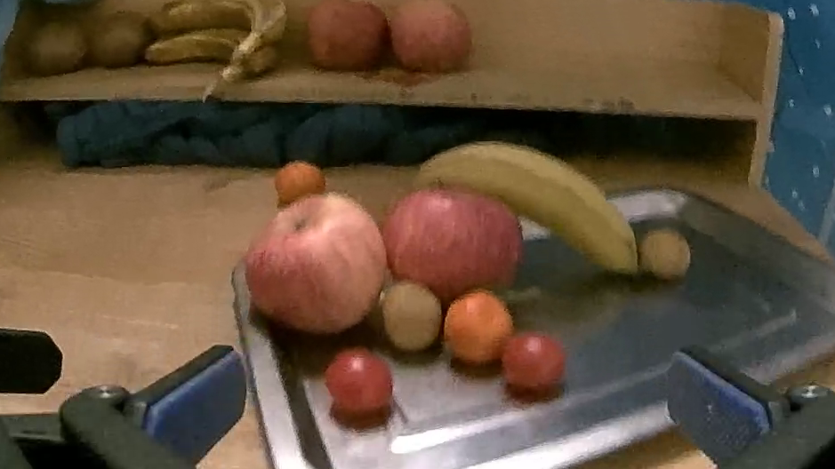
After the wrist spins the camera half a turn around its viewing axis, where would the kiwi be relative to the banana: left or right? Answer: Right.
Would a robot be mistaken if it reported that the banana appears right of the kiwi in the camera image? Answer: No.
Which of the kiwi or the banana sits with a smaller gap to the image's upper border? Answer: The banana.
Rotating the picture 90 degrees counterclockwise, which would sit farther right, the banana or the kiwi? Answer: The kiwi.
